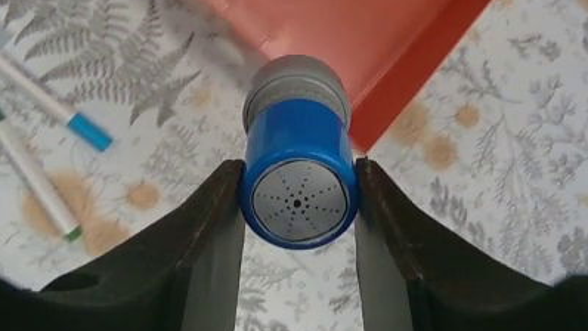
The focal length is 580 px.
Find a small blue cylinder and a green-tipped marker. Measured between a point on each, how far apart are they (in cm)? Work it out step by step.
Small blue cylinder: at (297, 133), depth ≈ 13.3 cm
Green-tipped marker: at (28, 167), depth ≈ 37.9 cm
Difference in the image plane ≈ 18.4 cm
Depth difference = 37.9 - 13.3 = 24.6 cm
Distance = √(difference in the image plane² + depth difference²) = √(18.4² + 24.6²) = 30.7 cm
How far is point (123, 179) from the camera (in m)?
0.406
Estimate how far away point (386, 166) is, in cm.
46.2
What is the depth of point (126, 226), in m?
0.407
